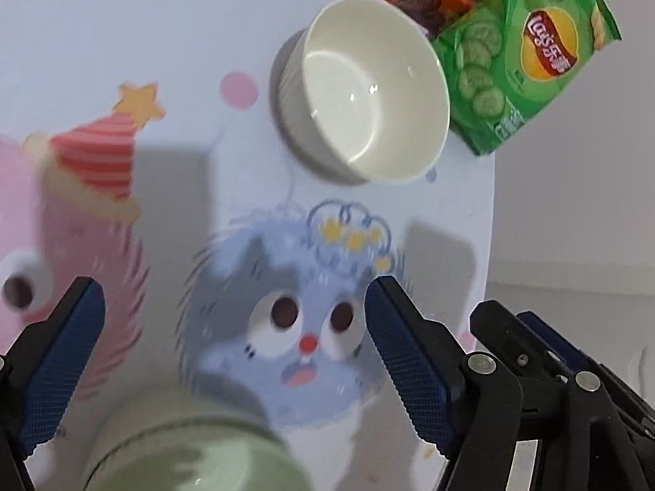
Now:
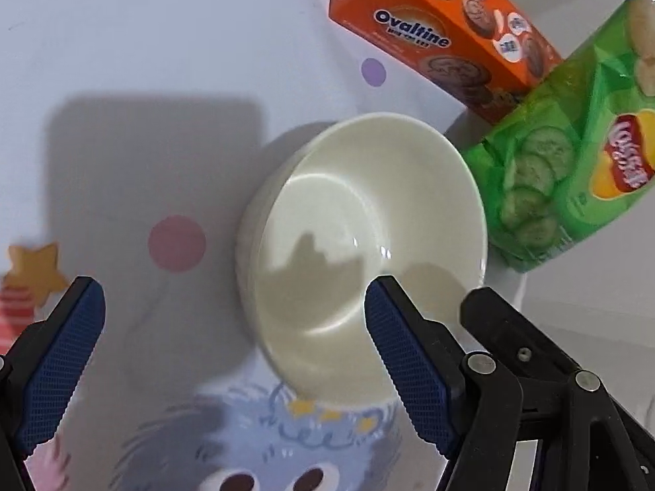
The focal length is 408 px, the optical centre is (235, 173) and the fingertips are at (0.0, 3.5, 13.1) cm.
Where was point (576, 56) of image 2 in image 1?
out of view
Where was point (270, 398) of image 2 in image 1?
[307, 219]
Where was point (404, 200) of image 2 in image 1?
[389, 76]
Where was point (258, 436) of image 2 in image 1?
[299, 257]
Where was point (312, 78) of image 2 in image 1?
[319, 1]
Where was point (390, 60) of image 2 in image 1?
out of view
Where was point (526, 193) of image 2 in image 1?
[473, 69]
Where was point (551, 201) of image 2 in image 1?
[493, 74]
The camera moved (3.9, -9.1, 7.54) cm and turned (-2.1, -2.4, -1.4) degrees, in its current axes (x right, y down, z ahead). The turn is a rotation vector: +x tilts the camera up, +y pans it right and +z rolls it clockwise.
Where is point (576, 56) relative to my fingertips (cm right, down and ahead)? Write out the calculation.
Match in image 1: out of view, so can't triangulate
Depth ≈ 14.3 cm
Right of the camera ≈ 16.9 cm
Down from the camera ≈ -5.8 cm
Offset = (right, down, depth) - fingertips = (16.9, -5.8, 14.3) - (0.0, 3.5, 13.1) = (16.9, -9.3, 1.2) cm
Would the fingertips close on that exact spot? no
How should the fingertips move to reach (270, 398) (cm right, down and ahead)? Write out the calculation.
Match in image 1: (307, 219)
Lens distortion: too large to triangulate
Depth ≈ 18.3 cm
Right of the camera ≈ 1.8 cm
Down from the camera ≈ 11.3 cm
Offset = (right, down, depth) - fingertips = (1.8, 11.3, 18.3) - (0.0, 3.5, 13.1) = (1.8, 7.8, 5.2) cm
Would the fingertips close on that exact spot? no
